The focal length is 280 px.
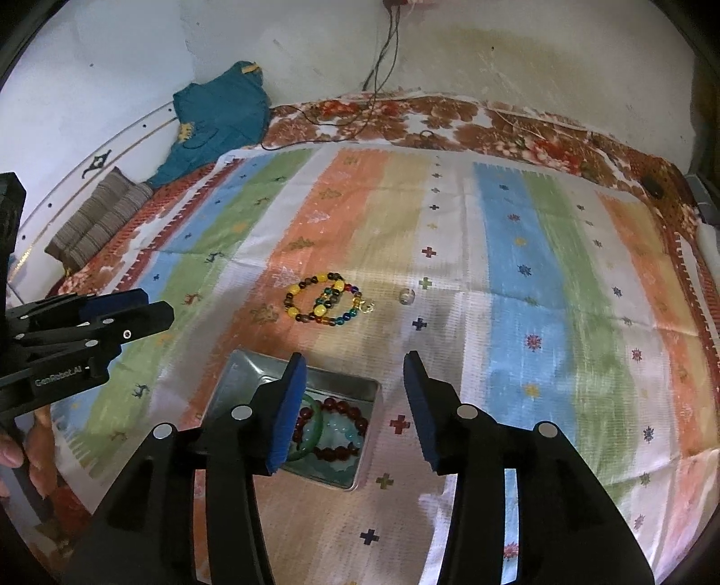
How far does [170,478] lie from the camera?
46 millimetres

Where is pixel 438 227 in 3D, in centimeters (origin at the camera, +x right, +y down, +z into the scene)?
(12.1, -10.2, 40.3)

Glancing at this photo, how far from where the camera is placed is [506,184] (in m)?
0.483

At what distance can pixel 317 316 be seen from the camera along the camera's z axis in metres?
0.327

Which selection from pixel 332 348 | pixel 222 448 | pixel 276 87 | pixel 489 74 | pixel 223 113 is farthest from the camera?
pixel 276 87

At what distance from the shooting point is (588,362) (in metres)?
0.242

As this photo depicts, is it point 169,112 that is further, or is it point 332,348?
point 169,112

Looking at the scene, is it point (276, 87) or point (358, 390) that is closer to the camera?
point (358, 390)

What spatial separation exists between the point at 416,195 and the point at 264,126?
65.0cm

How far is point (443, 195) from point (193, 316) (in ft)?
1.487

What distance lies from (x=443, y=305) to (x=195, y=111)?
1138 millimetres

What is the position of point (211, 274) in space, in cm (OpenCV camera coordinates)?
(-23.4, -3.2, 39.3)

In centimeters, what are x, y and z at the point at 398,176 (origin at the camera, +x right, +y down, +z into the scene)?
(7.8, -23.5, 51.2)

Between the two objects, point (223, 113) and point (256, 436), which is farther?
point (223, 113)

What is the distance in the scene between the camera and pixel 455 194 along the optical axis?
459 millimetres

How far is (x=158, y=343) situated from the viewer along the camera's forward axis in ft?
1.038

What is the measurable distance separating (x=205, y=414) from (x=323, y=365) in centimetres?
13.7

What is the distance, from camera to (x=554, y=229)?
0.388 metres

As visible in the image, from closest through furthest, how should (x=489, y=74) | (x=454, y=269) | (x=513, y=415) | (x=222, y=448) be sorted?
(x=222, y=448) → (x=513, y=415) → (x=454, y=269) → (x=489, y=74)

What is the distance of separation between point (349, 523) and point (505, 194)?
1.842 feet

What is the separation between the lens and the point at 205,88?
76.4 centimetres

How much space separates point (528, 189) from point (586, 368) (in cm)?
39.5

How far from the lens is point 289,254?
1.323ft
